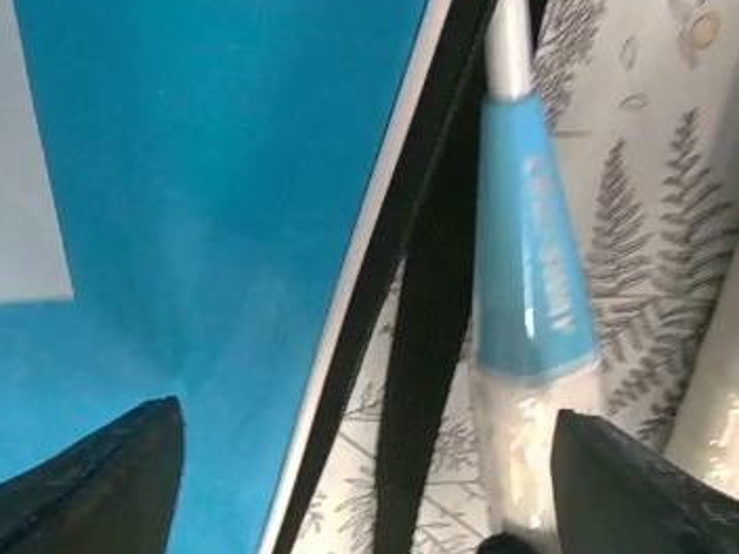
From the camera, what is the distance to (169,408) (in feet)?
0.478

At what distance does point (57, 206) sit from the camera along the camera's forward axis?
14.6 centimetres

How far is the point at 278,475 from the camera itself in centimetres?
17.6

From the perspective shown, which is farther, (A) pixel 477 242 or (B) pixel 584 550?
(A) pixel 477 242

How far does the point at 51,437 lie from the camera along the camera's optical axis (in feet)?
0.541

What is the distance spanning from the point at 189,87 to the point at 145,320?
0.138 feet

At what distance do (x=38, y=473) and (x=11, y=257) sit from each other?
0.172ft

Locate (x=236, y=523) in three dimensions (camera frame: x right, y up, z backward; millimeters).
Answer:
(-27, -50, -180)

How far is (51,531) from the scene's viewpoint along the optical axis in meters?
0.092

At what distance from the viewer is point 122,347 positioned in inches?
6.26

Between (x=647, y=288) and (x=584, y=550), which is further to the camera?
(x=647, y=288)

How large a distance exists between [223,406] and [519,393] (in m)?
0.054

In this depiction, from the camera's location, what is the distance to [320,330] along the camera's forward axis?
6.37 inches

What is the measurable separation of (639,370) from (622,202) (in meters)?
0.058

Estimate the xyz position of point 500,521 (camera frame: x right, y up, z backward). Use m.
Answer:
(0.026, -0.049, -0.177)

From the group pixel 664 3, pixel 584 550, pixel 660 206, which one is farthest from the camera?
pixel 660 206

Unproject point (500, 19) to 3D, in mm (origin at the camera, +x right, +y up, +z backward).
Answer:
(20, 39, -140)

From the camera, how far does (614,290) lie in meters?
0.236

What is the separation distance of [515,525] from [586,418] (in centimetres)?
5.1

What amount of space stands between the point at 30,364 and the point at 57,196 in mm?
32

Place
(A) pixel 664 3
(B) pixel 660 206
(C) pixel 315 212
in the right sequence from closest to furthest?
1. (C) pixel 315 212
2. (A) pixel 664 3
3. (B) pixel 660 206

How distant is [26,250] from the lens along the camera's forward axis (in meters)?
0.149
